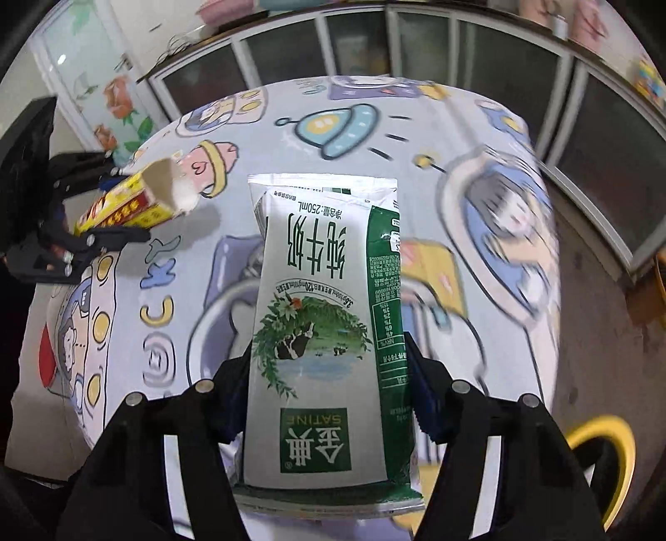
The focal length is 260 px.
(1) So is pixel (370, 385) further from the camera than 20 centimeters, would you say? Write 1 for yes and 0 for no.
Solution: 0
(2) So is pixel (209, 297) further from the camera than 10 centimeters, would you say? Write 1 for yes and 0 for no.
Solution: 1
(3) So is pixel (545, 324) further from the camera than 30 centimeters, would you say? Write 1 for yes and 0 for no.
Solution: 0
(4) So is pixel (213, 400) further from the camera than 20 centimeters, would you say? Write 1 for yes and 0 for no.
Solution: 0
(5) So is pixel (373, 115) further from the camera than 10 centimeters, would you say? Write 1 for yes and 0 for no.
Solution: 1
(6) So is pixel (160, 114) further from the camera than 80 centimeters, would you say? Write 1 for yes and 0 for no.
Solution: 1
